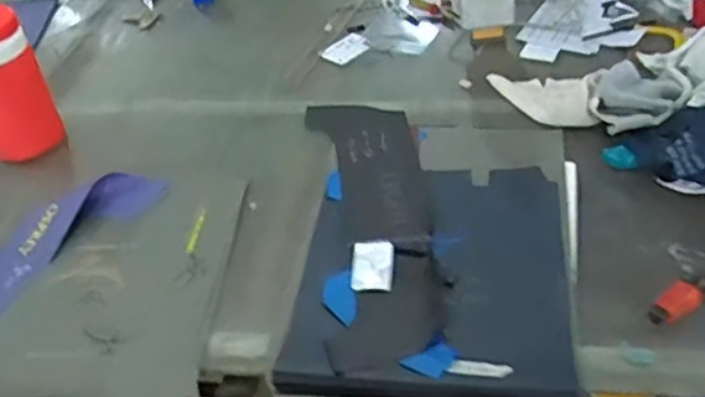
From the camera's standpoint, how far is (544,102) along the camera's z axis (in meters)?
1.28

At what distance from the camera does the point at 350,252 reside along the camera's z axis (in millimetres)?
1054

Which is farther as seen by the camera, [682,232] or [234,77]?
[234,77]

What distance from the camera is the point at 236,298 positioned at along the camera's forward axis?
1.03 m

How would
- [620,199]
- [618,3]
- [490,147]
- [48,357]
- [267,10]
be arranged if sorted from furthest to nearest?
[267,10] > [618,3] > [490,147] > [620,199] > [48,357]

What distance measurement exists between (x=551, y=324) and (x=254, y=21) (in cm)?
109.1

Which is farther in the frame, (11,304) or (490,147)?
(490,147)

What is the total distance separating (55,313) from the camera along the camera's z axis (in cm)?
103.8

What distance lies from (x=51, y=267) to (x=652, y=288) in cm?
86.4

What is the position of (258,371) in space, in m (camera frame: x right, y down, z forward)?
(-0.119, 0.218, 0.921)

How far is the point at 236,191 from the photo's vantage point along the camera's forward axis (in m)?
1.20

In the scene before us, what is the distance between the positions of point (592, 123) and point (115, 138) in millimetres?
868

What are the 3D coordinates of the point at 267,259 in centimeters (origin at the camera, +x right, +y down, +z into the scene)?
(-12.7, 9.1, 108.3)

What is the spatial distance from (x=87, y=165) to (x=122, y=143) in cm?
7.8

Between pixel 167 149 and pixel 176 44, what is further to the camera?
pixel 176 44

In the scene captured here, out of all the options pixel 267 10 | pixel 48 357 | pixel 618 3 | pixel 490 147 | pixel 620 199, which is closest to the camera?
pixel 48 357

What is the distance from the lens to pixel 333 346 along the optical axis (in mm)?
928

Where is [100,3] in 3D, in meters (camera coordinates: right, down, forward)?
(-0.654, -0.508, 1.881)

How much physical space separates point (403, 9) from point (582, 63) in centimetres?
48.8

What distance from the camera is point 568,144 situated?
1.17 metres

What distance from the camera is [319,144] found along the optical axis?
127.2 cm

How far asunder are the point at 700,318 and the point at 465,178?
41.1cm

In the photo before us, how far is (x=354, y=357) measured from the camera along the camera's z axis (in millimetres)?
913
